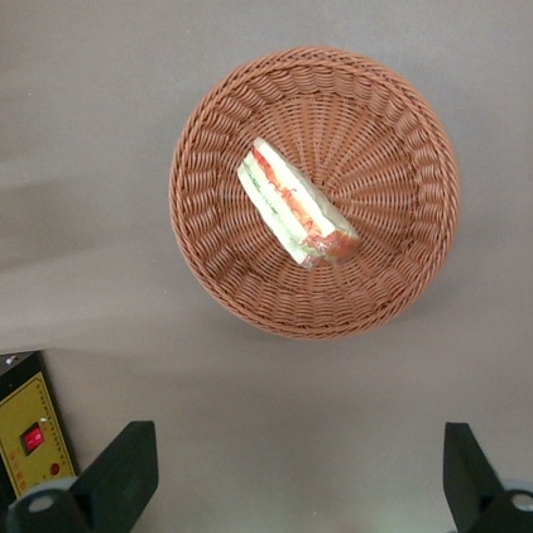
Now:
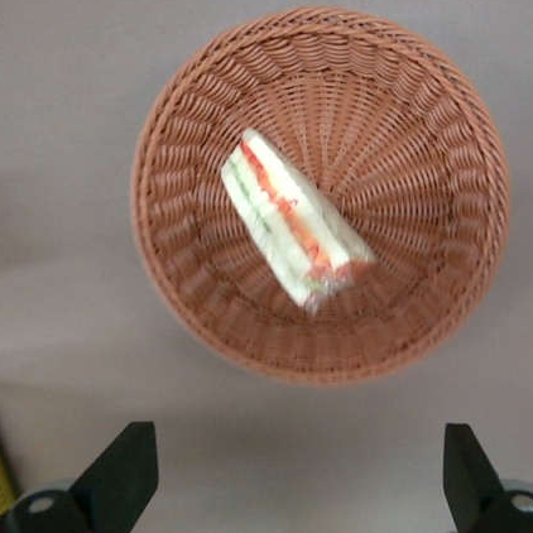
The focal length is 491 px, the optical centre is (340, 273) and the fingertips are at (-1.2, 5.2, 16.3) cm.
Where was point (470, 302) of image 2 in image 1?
[433, 269]
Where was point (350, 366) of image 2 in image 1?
[341, 324]
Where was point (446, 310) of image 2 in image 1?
[415, 276]
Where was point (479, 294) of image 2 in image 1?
[439, 262]
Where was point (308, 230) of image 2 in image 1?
[304, 209]
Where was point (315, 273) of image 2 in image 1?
[310, 240]
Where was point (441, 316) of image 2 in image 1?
[411, 281]
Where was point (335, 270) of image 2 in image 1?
[325, 237]
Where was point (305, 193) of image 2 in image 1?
[302, 184]
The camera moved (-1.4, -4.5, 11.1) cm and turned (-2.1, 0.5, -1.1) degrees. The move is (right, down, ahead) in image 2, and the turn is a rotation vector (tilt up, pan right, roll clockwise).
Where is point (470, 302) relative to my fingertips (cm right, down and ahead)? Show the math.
In image 1: (433, 269)
Lens distortion: small
Corrected for the turn = (433, 269) rotated by (2.1, -0.5, 1.1) degrees = (429, 253)
Shift in y = 253 − 302 = -49 px
Pixels from centre = 253 − 273 = -20 px
Depth = (focal length × move down − pixels from centre × move ahead) ÷ shift = (491 × (-4.5) − (-20) × 11.1) ÷ (-49) = (-2209.5 − (-222)) ÷ (-49) = -1987.5 ÷ (-49) = 40.6 cm
Right of the camera = (x − centre x) × depth ÷ focal length = (470 − 340) × 40.6 ÷ 491 = 10.7 cm
Down from the camera = (y − centre y) × depth ÷ focal length = (302 − 273) × 40.6 ÷ 491 = 2.4 cm
From the fingertips = (right, down, depth) − fingertips = (10.7, 2.4, 40.6) − (-1.2, 5.2, 16.3) = (11.9, -2.8, 24.3) cm
Would closing now pinch that exact spot? no
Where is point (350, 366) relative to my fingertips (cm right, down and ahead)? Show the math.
In image 1: (341, 324)
Lens distortion: small
Corrected for the turn = (341, 324) rotated by (2.1, -0.5, 1.1) degrees = (336, 306)
Shift in y = 306 − 366 = -60 px
Pixels from centre = 306 − 273 = 33 px
Depth = (focal length × move down − pixels from centre × move ahead) ÷ shift = (491 × (-4.5) − 33 × 11.1) ÷ (-60) = (-2209.5 − 366.3) ÷ (-60) = -2575.8 ÷ (-60) = 42.9 cm
Right of the camera = (x − centre x) × depth ÷ focal length = (350 − 340) × 42.9 ÷ 491 = 0.9 cm
Down from the camera = (y − centre y) × depth ÷ focal length = (366 − 273) × 42.9 ÷ 491 = 8.1 cm
From the fingertips = (right, down, depth) − fingertips = (0.9, 8.1, 42.9) − (-1.2, 5.2, 16.3) = (2.1, 2.9, 26.6) cm
Would closing now pinch that exact spot? no
